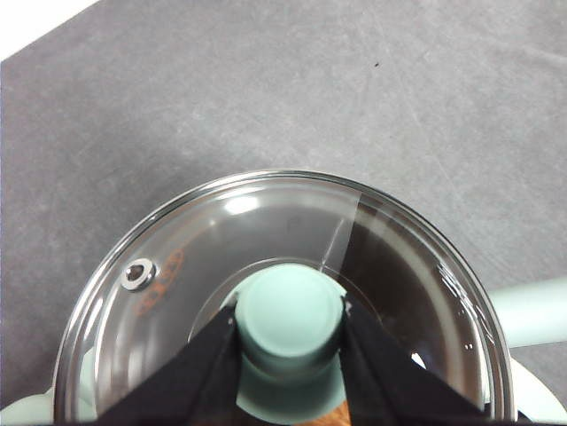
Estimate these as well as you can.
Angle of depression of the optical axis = 65°
